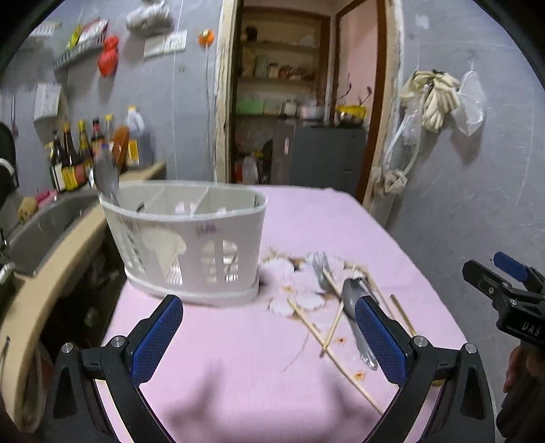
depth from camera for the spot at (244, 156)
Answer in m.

1.783

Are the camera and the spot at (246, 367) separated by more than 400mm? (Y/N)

N

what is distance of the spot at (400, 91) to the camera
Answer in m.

0.597

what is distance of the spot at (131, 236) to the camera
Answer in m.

0.179

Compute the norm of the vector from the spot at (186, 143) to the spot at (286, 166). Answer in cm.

69.3

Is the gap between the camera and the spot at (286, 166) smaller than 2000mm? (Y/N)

Y

